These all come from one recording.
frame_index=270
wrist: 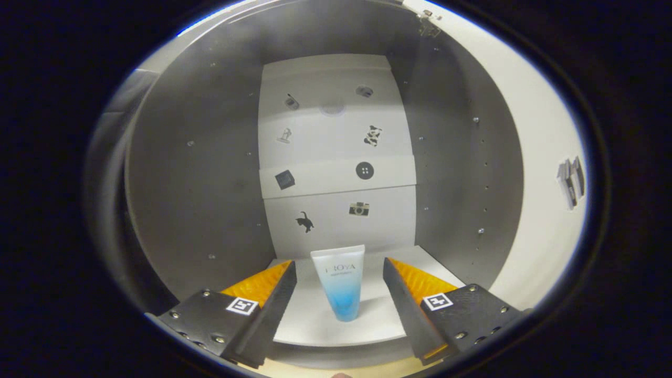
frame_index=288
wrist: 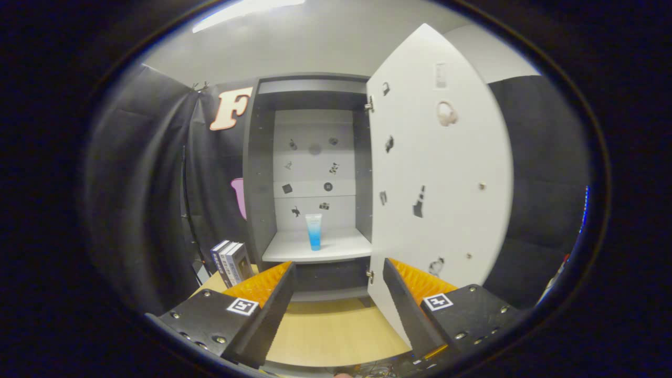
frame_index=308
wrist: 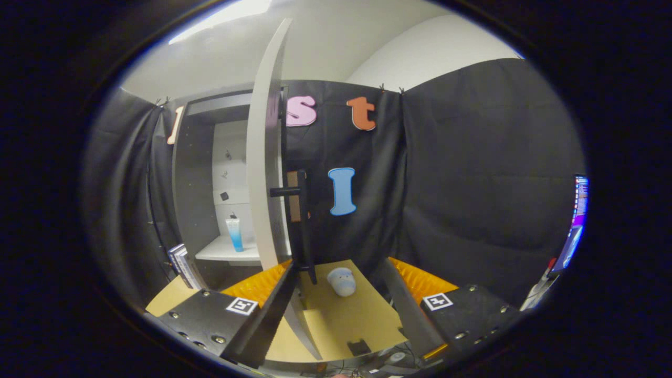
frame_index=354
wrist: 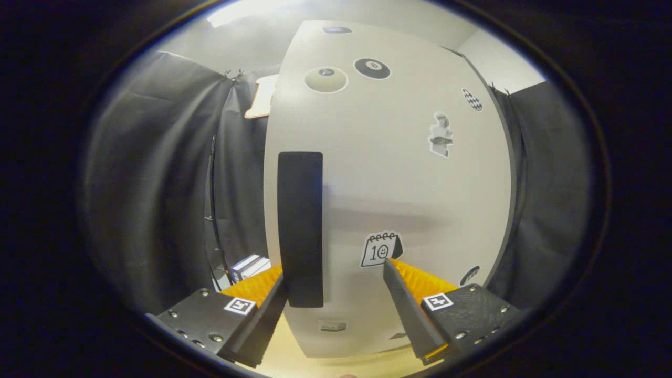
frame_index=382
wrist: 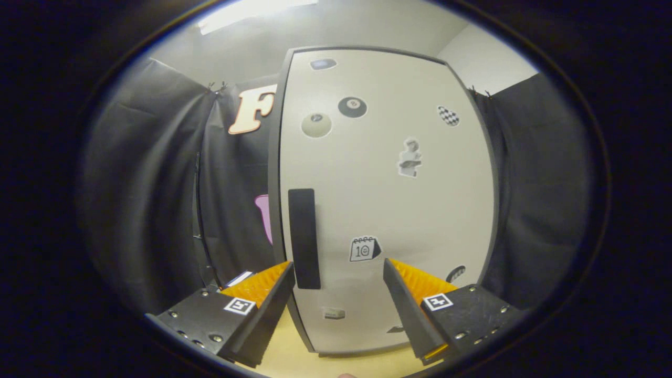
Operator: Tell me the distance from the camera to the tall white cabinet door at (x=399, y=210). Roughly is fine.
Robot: roughly 21 centimetres
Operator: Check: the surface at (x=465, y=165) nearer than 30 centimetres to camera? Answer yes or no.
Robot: yes
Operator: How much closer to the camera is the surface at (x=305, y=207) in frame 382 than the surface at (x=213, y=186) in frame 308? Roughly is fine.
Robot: 45 centimetres
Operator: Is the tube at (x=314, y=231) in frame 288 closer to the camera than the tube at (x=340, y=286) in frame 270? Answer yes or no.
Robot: no
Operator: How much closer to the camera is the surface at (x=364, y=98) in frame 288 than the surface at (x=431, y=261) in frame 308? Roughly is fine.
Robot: 36 centimetres
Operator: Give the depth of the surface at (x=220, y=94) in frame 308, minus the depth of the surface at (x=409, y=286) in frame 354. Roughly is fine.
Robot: 27 centimetres
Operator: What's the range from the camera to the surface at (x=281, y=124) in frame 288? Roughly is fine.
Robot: roughly 67 centimetres
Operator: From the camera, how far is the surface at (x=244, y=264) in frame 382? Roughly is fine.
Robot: roughly 65 centimetres
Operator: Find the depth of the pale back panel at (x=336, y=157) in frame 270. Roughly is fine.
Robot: roughly 35 centimetres
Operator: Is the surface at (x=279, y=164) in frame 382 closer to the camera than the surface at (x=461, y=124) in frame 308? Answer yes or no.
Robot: yes
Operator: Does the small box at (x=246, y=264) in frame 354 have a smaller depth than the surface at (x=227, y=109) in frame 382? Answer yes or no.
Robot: yes
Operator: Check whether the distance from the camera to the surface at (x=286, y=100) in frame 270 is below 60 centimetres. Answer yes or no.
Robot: yes
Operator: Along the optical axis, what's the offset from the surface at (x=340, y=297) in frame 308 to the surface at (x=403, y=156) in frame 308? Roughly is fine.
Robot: roughly 42 centimetres
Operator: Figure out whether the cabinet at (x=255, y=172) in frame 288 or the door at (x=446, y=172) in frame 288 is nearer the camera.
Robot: the door
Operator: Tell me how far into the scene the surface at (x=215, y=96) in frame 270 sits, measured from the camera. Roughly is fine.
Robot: roughly 16 centimetres
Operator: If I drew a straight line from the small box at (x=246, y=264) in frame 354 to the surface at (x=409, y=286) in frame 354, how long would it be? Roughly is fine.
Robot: roughly 57 centimetres
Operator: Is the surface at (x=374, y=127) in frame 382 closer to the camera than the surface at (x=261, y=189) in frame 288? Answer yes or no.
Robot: yes
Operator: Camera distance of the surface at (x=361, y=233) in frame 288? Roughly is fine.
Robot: roughly 66 centimetres
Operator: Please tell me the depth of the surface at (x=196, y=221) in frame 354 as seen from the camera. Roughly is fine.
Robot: roughly 61 centimetres
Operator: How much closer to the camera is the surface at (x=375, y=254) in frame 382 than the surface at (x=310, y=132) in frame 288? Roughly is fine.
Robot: 49 centimetres
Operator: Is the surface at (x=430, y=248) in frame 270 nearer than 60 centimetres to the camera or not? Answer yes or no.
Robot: yes
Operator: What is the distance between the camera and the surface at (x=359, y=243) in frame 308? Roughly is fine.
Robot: roughly 104 centimetres
